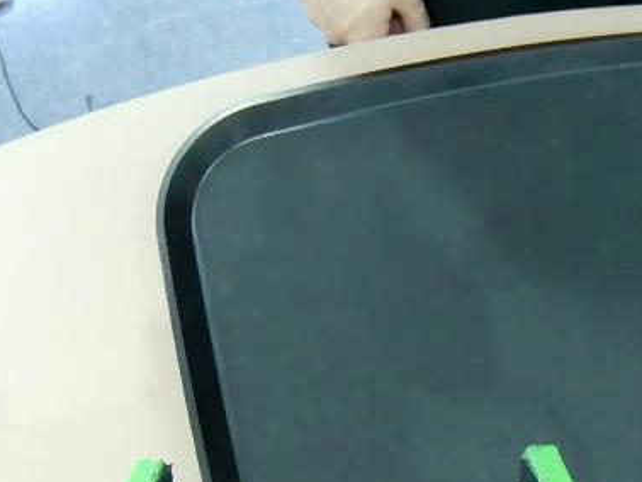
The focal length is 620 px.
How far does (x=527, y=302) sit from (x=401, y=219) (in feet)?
0.229

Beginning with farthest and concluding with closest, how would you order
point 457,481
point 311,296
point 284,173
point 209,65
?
point 209,65, point 284,173, point 311,296, point 457,481

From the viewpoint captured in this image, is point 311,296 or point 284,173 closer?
point 311,296

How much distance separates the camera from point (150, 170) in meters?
0.307

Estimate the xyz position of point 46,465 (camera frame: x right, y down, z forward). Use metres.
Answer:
(-0.133, 0.105, 0.262)

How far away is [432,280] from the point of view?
0.275 meters

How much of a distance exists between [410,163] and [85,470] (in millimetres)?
213

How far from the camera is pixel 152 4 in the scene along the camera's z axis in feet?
4.669

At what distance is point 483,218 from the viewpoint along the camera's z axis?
283mm

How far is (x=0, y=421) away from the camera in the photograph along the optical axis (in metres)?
0.270

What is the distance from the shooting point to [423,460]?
0.250m

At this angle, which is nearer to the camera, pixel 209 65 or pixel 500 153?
pixel 500 153

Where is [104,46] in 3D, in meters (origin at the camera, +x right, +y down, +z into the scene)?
(-0.527, -0.480, 1.393)

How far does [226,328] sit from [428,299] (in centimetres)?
9.2

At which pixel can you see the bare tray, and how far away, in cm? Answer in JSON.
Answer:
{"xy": [484, 308], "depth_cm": 27.0}

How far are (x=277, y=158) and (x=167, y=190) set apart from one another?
0.183ft

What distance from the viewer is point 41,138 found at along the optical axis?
31.9 centimetres

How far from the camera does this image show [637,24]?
0.321 m
